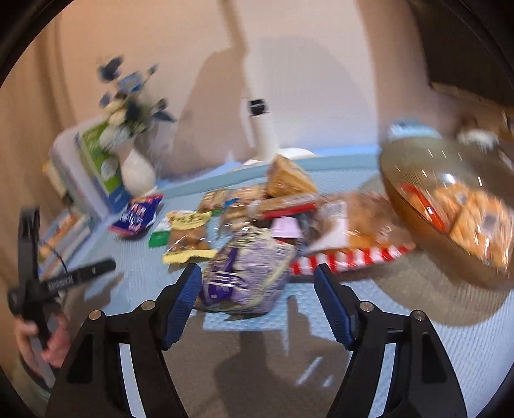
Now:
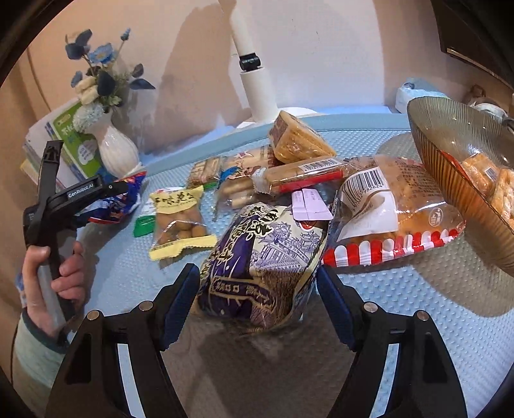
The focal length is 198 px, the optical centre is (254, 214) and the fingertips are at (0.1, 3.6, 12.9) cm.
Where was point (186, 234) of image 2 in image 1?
[194, 247]
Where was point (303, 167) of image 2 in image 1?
[286, 200]
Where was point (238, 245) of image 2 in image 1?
[230, 252]
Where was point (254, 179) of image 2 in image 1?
[249, 208]
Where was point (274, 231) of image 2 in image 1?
[256, 243]
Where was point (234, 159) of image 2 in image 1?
[237, 192]
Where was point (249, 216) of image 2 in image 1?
[240, 234]
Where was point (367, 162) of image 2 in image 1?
[336, 197]
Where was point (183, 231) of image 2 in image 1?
[191, 244]
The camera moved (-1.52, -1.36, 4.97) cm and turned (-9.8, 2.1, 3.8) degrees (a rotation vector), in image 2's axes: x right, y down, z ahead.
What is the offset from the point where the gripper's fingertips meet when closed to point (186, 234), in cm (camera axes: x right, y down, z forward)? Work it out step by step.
Same point in image 1: (194, 247)
Lens distortion: small
Without the rotation = (194, 247) rotated by (9.8, -2.1, -3.8) degrees = (188, 217)
Disparity in y = 217 - 234 = -17 px
Pixels from centre = 217 - 214 = 3 px
Depth = (focal length * move down - pixels from centre * move ahead) / disparity = (198 * (-1.36) - 3 * 4.97) / (-17) = (-269.28 - 14.91) / (-17) = -284.19 / (-17) = 16.7 cm
Right of the camera ≈ -6.0 cm
Down from the camera ≈ 1.8 cm
Offset = (right, down, depth) - fingertips = (-6.0, 1.8, 16.7) - (0.1, 3.6, 12.9) = (-6.1, -1.8, 3.8) cm
Between the fingers? no
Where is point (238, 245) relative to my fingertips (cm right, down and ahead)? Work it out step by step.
Same point in image 1: (230, 252)
Lens distortion: small
Without the rotation = (230, 252) rotated by (9.8, -2.1, -3.8) degrees = (225, 220)
Disparity in y = 220 - 245 = -25 px
Pixels from centre = 220 - 214 = 6 px
Depth = (focal length * move down - pixels from centre * move ahead) / disparity = (198 * (-1.36) - 6 * 4.97) / (-25) = (-269.28 - 29.82) / (-25) = -299.1 / (-25) = 12.0 cm
Right of the camera = (x - centre x) * depth / focal length = (238 - 254) * 12.0 / 198 = -1.0 cm
Down from the camera = (y - centre y) * depth / focal length = (245 - 214) * 12.0 / 198 = 1.9 cm
Offset = (right, down, depth) - fingertips = (-1.0, 1.9, 12.0) - (0.1, 3.6, 12.9) = (-1.1, -1.7, -0.9) cm
Between the fingers? no
